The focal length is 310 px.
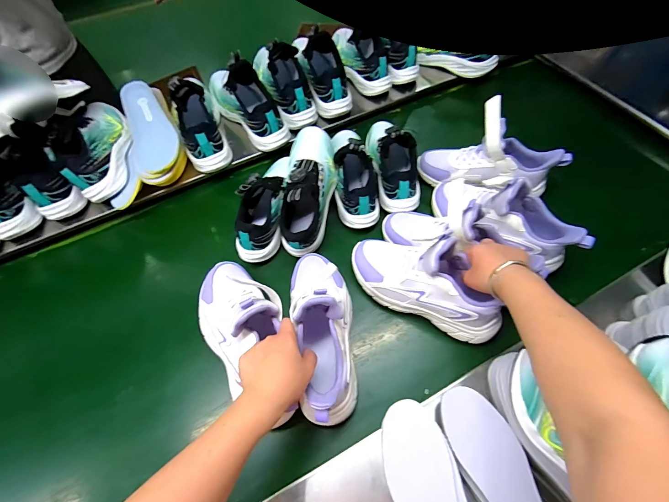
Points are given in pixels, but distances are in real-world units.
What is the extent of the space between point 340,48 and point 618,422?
845 millimetres

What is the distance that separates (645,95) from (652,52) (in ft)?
0.509

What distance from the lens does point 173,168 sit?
59.1cm

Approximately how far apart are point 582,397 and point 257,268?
0.468 m

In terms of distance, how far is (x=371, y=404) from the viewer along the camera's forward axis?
45.4 centimetres

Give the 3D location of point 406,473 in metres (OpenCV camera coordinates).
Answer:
(0.083, 0.255, 0.351)

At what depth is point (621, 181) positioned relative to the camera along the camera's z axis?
70.3 cm

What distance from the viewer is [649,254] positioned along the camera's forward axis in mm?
535

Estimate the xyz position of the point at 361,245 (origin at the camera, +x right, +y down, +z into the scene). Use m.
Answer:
(0.045, -0.010, 0.516)

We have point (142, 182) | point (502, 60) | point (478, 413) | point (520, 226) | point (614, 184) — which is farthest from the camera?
point (502, 60)

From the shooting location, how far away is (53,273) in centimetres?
61.4

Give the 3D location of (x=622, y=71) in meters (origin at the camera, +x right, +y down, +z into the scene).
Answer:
(0.765, -0.478, 0.814)

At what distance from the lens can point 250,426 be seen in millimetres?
285

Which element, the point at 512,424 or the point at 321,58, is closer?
the point at 512,424

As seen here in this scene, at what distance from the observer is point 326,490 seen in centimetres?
46.7

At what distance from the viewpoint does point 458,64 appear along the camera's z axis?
0.739 meters

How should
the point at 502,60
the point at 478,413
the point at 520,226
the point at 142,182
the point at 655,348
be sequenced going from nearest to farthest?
the point at 655,348, the point at 478,413, the point at 520,226, the point at 142,182, the point at 502,60

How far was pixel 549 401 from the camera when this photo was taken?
250 mm

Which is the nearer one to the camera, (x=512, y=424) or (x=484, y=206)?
(x=512, y=424)

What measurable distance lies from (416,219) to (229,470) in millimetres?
459

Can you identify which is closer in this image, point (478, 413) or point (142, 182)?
point (478, 413)

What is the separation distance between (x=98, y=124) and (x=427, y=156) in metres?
0.654

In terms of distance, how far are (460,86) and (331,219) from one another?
1.745 feet
